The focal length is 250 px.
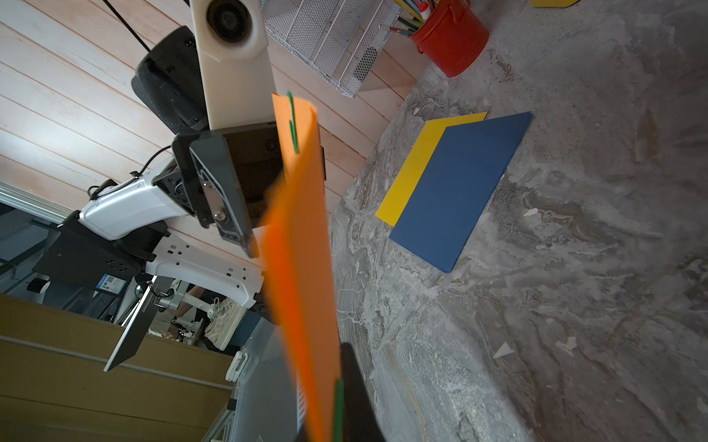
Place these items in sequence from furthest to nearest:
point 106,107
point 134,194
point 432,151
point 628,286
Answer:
point 106,107
point 432,151
point 134,194
point 628,286

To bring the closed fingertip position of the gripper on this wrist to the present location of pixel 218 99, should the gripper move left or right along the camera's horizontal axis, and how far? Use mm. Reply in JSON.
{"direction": "left", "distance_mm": 74}

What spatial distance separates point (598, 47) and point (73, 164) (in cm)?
109.5

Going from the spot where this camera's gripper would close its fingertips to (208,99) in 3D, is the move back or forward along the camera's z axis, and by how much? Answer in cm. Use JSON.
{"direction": "forward", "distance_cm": 5.2}

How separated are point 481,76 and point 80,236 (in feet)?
2.164

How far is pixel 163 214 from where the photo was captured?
33.7 centimetres

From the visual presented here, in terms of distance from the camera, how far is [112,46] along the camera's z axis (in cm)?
56.9

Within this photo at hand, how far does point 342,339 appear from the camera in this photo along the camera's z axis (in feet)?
1.485

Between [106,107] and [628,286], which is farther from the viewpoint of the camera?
[106,107]

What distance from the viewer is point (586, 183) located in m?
0.224

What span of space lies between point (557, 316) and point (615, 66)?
238mm

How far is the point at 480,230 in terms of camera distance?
0.299 metres

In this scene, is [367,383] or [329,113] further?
[329,113]

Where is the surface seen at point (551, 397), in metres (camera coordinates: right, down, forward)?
(0.161, 0.127, 0.187)

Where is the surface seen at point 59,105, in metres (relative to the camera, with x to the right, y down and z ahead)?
(-0.695, -0.260, 0.609)

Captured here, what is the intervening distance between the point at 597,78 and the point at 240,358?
41.76 inches

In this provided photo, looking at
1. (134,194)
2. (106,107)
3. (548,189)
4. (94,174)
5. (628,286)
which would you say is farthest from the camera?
(94,174)

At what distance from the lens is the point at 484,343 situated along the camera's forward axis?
243 millimetres

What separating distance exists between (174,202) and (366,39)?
485mm

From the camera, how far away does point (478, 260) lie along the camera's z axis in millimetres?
284

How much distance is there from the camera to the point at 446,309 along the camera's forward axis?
29.4 cm

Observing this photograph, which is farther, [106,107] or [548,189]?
[106,107]

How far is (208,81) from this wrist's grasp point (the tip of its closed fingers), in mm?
154

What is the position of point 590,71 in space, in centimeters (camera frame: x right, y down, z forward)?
(26.8, -14.6, 26.3)

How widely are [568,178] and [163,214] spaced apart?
1.551ft

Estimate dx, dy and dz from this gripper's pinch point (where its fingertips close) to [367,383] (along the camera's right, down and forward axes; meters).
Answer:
(0.039, 0.172, 0.259)

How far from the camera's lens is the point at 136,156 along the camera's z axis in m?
0.688
